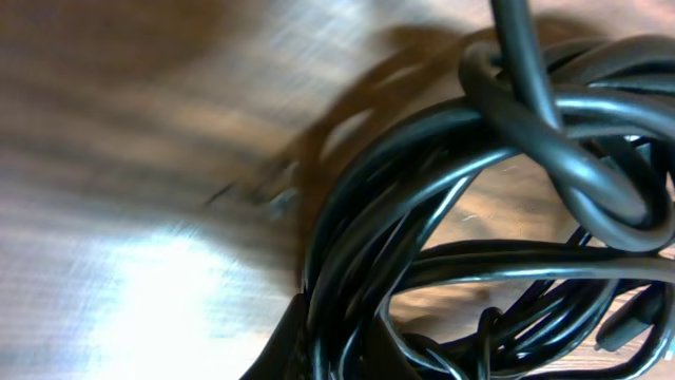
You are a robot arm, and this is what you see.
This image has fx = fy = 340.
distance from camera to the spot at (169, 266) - 7.8 cm
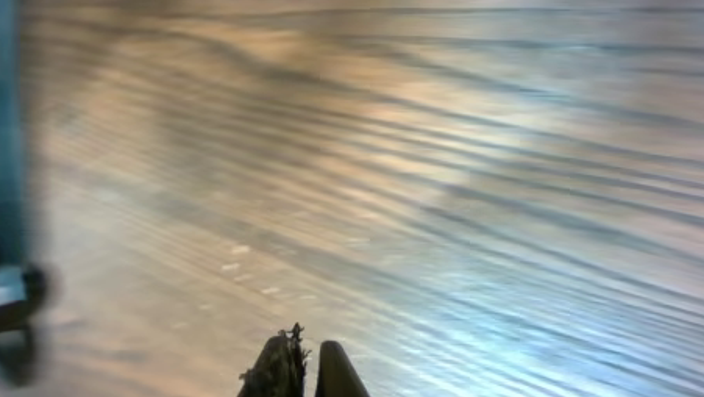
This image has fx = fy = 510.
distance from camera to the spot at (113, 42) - 19.9 cm
